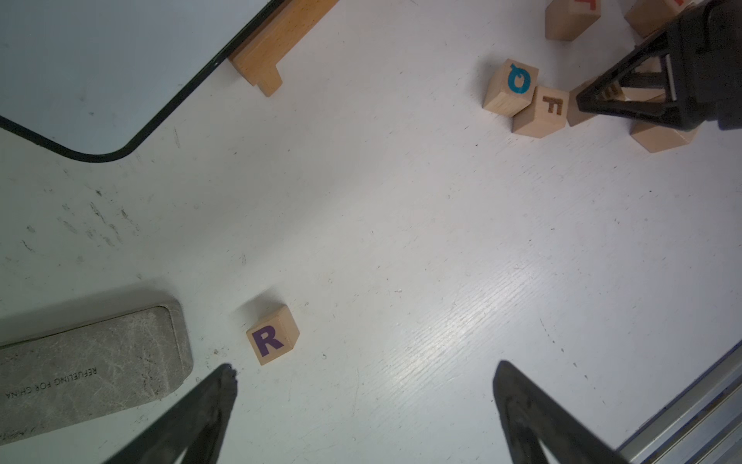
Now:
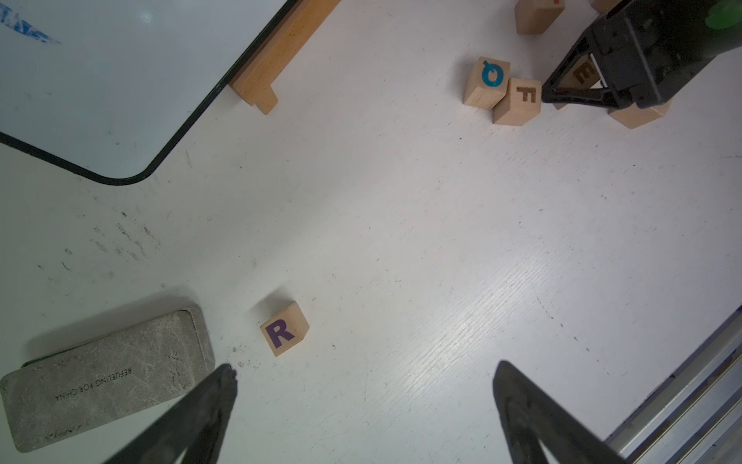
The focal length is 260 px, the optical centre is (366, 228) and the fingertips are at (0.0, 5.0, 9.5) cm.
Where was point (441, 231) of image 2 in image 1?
[448, 243]
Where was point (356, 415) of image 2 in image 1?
[343, 430]
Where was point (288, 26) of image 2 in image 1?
[301, 0]
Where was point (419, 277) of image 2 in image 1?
[420, 289]
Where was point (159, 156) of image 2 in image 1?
[142, 131]
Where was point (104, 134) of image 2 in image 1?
[79, 104]
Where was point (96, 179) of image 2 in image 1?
[65, 153]
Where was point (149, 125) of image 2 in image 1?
[132, 96]
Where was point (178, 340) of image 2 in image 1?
[153, 341]
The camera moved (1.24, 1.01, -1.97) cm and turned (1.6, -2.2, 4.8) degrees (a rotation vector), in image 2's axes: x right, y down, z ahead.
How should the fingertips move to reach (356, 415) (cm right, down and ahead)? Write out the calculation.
Match in image 1: (343, 430)
Lens distortion: small
With the camera's turn undone = (343, 430) rotated by (-1.6, 2.2, -4.8) degrees = (370, 442)
Disparity in y = 442 − 415 = 27 px
Pixels from centre = 442 − 228 = 214 px
Depth = (focal length × move down − pixels from centre × move ahead) ÷ disparity = (260 × 1.01 − 214 × (-1.97)) ÷ 27 = (262.6 − (-421.58)) ÷ 27 = 684.18 ÷ 27 = 25.3 cm
Right of the camera ≈ -1.0 cm
Down from the camera ≈ 17.0 cm
Offset = (right, down, depth) − fingertips = (-1.0, 17.0, 25.3) − (0.0, 5.0, 9.5) = (-1.0, 12.0, 15.8) cm
Would the fingertips close on that exact spot? no
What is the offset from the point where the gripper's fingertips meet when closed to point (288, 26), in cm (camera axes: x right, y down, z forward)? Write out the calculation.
Match in image 1: (301, 0)
Lens distortion: small
With the camera's turn undone = (301, 0) rotated by (-1.6, 2.2, -4.8) degrees = (295, 20)
Disparity in x = 295 − 288 = 7 px, too small to triangulate
Depth ≈ 21.0 cm
Right of the camera ≈ -6.3 cm
Down from the camera ≈ -15.3 cm
Offset = (right, down, depth) − fingertips = (-6.3, -15.3, 21.0) − (0.0, 5.0, 9.5) = (-6.3, -20.3, 11.5) cm
Would the fingertips close on that exact spot? no
